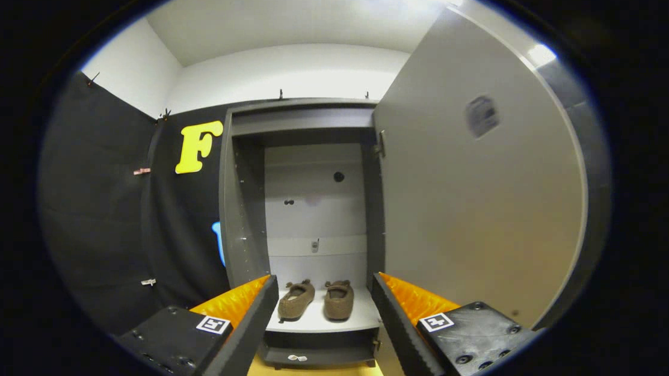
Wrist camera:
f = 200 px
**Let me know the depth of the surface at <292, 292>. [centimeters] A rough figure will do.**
Roughly 50 centimeters.

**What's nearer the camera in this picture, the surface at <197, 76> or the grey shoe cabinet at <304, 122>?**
Closer: the grey shoe cabinet at <304, 122>

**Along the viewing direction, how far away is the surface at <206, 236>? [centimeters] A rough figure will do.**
The surface at <206, 236> sits about 69 centimeters away.

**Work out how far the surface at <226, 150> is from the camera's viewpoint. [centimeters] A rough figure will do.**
Its depth is about 37 centimeters.

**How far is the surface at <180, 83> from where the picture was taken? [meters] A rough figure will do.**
The surface at <180, 83> sits about 0.86 meters away.

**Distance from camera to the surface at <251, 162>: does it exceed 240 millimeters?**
yes

